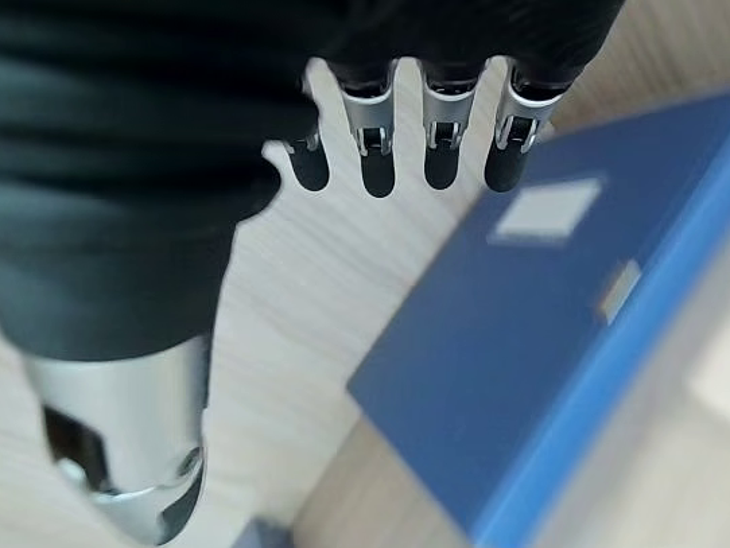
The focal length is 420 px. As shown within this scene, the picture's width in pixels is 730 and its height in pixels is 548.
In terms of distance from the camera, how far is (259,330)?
371 mm

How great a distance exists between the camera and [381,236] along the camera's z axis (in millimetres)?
417

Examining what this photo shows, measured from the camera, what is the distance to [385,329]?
0.442m

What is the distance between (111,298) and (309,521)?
419mm

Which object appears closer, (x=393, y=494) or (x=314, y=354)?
(x=393, y=494)

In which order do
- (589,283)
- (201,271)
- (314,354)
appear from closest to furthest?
1. (201,271)
2. (589,283)
3. (314,354)

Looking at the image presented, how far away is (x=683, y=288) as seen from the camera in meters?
0.259

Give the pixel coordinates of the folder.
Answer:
[582,345]

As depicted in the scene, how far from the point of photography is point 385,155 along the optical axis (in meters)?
0.163

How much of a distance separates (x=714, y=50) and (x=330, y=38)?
0.420m

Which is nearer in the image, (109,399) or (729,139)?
(109,399)

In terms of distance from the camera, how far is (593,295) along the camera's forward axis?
278mm

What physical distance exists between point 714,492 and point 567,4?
21.9 centimetres

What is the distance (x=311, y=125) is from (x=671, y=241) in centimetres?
27.0

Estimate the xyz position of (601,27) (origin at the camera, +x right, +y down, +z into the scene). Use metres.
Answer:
(0.044, -0.046, 0.082)

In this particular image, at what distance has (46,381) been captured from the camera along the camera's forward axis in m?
0.070

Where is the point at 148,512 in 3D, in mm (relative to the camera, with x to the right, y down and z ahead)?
(-45, 50, 88)

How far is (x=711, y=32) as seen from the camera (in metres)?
0.332
